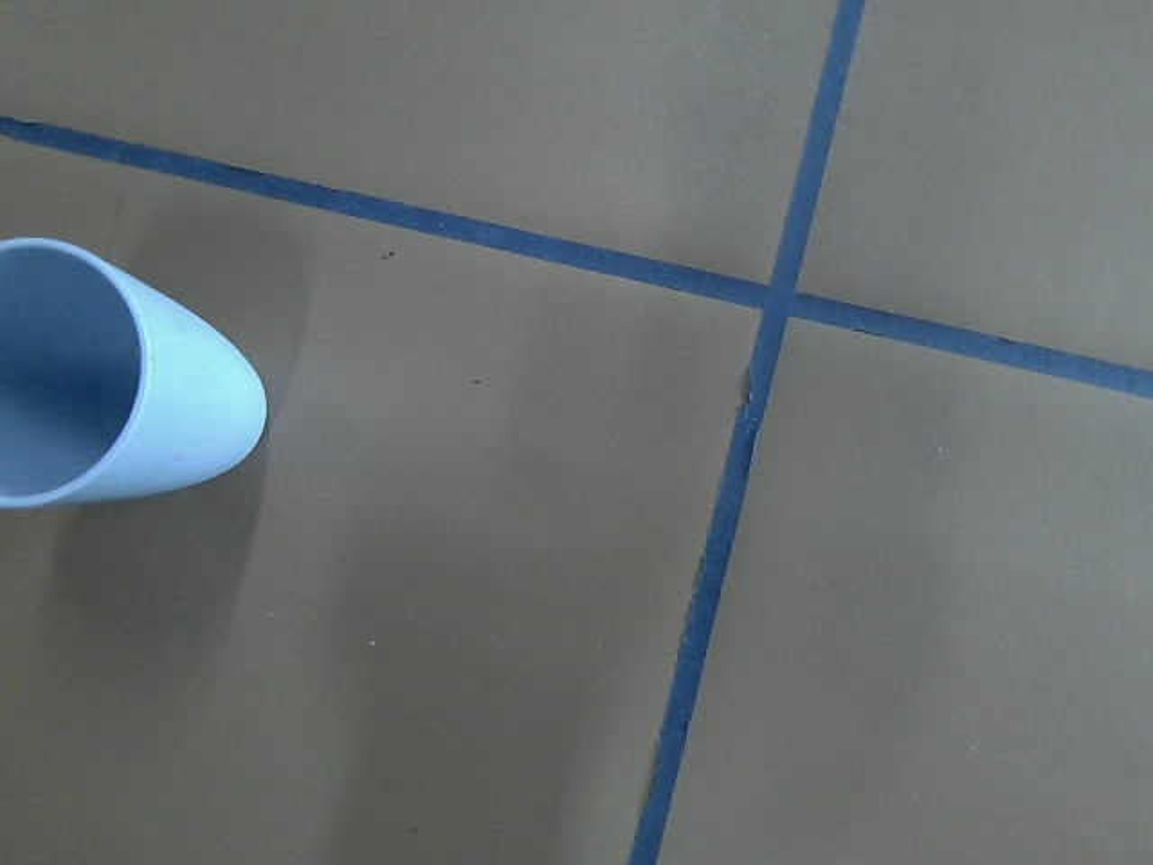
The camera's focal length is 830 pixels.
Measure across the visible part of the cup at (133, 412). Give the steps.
Physical span ≈ 6.8 cm
Edge pixels: (133, 278), (133, 496)
Apparent span = 496 − 278 = 218 px
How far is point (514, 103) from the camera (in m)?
0.35
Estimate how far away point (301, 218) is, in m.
0.35
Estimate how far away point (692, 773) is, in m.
0.32
